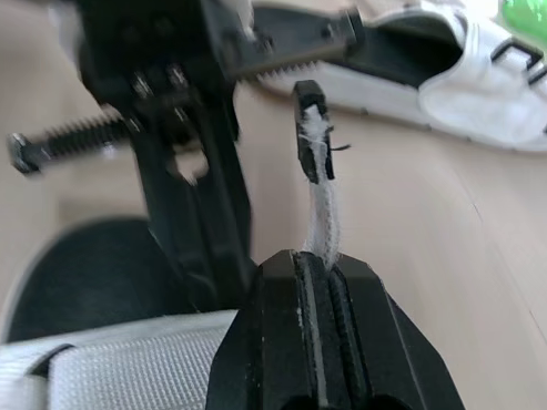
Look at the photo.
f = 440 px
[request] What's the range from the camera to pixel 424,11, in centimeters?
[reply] The camera is 28.3 cm from pixel 424,11.
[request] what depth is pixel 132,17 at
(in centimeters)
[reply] Around 11.5 cm.
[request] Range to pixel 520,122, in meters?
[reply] 0.291 m.
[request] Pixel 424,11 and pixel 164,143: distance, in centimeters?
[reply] The distance is about 22.7 cm.
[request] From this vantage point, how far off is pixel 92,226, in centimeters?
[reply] Estimated at 14.5 cm.
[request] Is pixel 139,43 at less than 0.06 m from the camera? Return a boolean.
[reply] false
